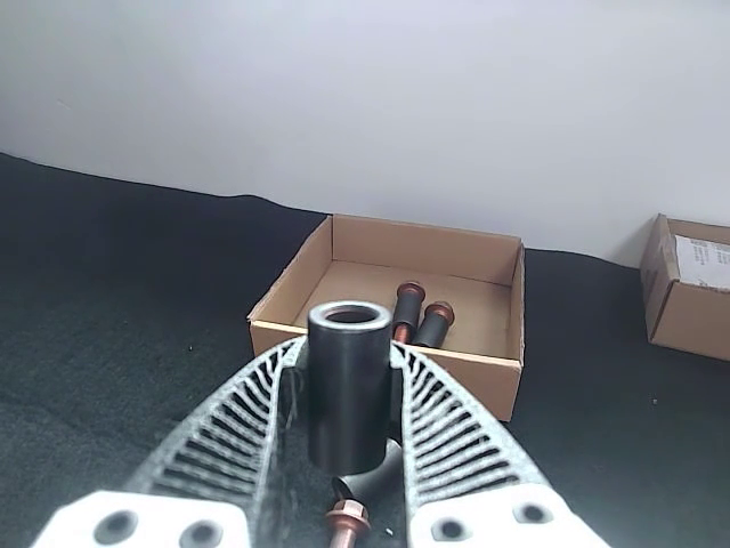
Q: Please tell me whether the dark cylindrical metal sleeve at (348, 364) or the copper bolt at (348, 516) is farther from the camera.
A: copper bolt
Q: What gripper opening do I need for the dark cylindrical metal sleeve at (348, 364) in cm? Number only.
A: 1.9
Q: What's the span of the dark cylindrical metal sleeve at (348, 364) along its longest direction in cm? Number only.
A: 4.0
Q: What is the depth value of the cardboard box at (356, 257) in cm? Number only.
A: 43.3
